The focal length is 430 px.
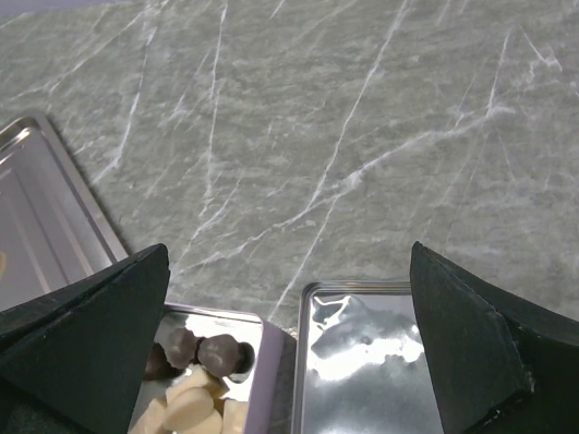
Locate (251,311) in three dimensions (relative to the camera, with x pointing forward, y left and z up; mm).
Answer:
(355, 31, -77)

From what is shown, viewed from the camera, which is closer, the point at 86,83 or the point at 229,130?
the point at 229,130

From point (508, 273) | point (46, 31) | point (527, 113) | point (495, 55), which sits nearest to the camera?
point (508, 273)

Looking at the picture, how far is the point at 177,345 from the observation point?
33.2cm

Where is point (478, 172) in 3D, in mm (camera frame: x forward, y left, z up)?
(349, -157, 37)

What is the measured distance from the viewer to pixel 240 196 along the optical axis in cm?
40.4

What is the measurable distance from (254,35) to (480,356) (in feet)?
1.57

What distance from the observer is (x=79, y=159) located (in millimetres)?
487

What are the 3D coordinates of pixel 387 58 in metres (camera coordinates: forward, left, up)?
(0.425, -0.099, 0.161)

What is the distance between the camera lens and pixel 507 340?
3.00 inches

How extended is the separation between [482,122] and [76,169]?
1.368 feet

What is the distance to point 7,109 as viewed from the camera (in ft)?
1.86

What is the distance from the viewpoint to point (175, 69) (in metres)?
0.51

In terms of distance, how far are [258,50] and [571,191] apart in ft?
1.13

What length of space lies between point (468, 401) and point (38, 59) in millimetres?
686

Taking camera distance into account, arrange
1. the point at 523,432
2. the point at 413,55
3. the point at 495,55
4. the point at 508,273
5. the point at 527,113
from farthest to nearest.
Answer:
1. the point at 413,55
2. the point at 495,55
3. the point at 527,113
4. the point at 508,273
5. the point at 523,432

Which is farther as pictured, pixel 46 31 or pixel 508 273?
pixel 46 31

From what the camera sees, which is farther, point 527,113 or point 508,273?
point 527,113

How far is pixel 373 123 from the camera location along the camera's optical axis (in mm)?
397

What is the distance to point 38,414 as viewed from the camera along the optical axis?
0.08 metres

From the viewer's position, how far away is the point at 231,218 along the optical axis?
397 mm

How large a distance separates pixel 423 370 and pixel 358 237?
0.11 metres

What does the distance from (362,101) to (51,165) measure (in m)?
0.36
